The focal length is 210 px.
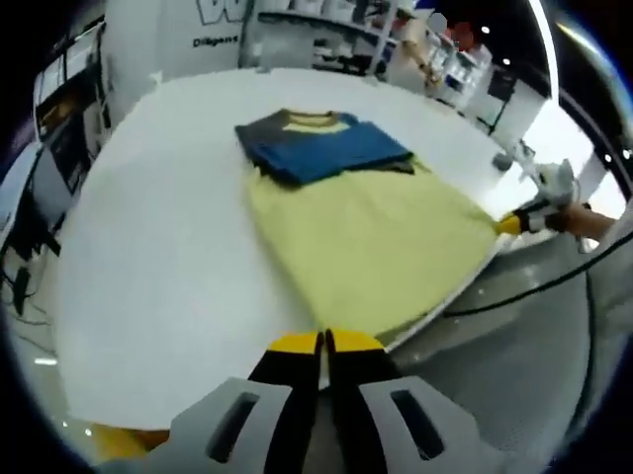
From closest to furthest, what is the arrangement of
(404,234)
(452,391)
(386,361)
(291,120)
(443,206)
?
(386,361)
(452,391)
(404,234)
(443,206)
(291,120)

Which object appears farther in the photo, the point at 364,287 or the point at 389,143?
the point at 389,143

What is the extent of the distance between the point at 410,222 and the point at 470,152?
26.75 inches

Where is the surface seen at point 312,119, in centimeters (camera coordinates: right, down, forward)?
(-2.0, -25.5, 40.7)

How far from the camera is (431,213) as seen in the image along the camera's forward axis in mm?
297

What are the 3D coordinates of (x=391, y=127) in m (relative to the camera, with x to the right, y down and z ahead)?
(0.194, -0.305, 0.506)

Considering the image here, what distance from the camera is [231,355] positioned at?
14.5 cm

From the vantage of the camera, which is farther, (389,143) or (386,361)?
(389,143)

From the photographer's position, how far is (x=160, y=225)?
0.195 metres

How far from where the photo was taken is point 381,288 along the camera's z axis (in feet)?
0.647

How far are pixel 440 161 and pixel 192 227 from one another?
55.4 centimetres

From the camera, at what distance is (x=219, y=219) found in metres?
0.218

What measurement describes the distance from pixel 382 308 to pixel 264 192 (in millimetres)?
190

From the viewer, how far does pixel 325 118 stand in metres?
0.425

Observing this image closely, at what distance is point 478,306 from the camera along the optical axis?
225 millimetres

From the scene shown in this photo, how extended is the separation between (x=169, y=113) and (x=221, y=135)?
0.250 meters

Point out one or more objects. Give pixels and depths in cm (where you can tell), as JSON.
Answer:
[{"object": "black cable", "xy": [534, 291]}, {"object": "white round table", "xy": [148, 276], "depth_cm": 16.0}]

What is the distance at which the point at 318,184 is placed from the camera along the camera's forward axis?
28.2cm
